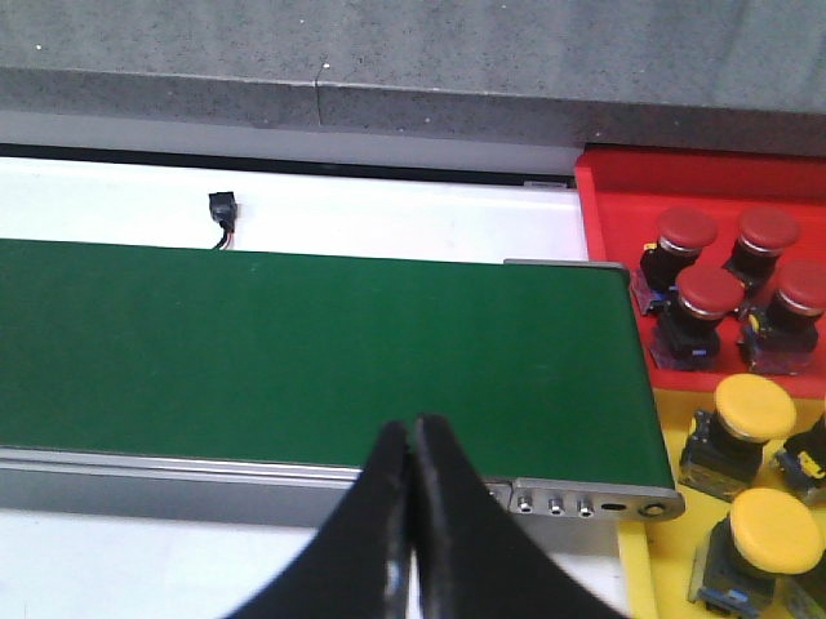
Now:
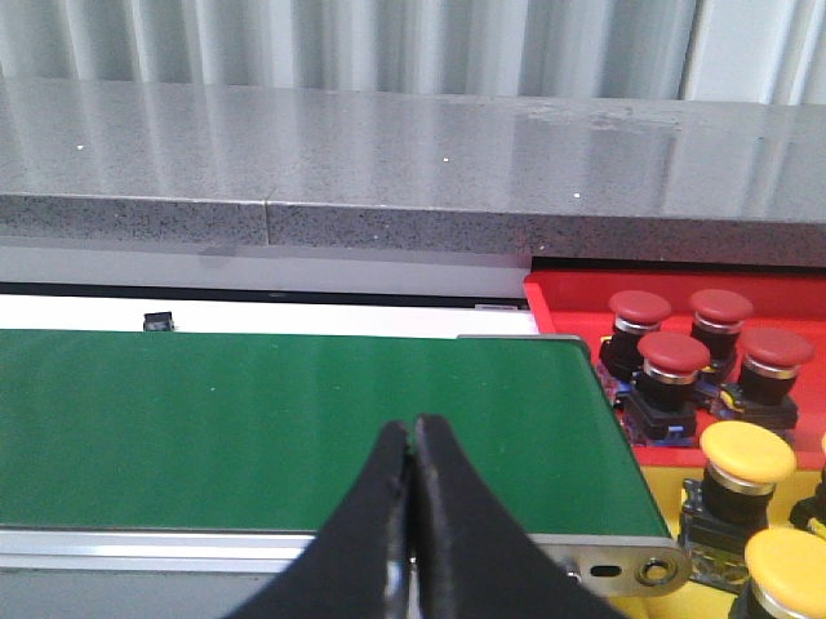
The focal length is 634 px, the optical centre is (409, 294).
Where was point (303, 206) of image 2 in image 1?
[355, 88]
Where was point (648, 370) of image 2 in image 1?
[681, 302]
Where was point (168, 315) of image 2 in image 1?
[230, 195]
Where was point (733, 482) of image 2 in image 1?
[736, 431]
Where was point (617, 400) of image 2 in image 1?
[651, 307]
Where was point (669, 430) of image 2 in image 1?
[692, 353]
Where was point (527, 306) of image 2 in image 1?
[576, 187]
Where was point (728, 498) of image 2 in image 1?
[730, 439]
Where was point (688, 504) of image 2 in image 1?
[695, 435]
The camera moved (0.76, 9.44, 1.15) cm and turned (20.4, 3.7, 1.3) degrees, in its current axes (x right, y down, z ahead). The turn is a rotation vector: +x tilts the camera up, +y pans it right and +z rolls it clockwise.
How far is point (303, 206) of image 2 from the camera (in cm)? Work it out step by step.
In image 1: (355, 88)
Lens distortion: small
Without the rotation = (355, 88) rotated by (-20.4, -3.7, -1.3) degrees = (315, 322)
Parallax in y = 322 - 206 = 116 px
Pixels from centre = 322 - 294 = 28 px
Depth = (focal length * move down - pixels from centre * move ahead) / parallax = (634 * 9.44 - 28 * 1.15) / 116 = (5984.96 - 32.2) / 116 = 5952.76 / 116 = 51.3 cm
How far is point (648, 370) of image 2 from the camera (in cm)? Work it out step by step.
In image 1: (681, 302)
Lens distortion: small
Without the rotation = (681, 302) rotated by (-20.4, -3.7, -1.3) degrees = (653, 529)
Parallax in y = 529 - 370 = 159 px
Pixels from centre = 529 - 294 = 235 px
Depth = (focal length * move down - pixels from centre * move ahead) / parallax = (634 * 9.44 - 235 * 1.15) / 159 = (5984.96 - 270.25) / 159 = 5714.71 / 159 = 35.9 cm
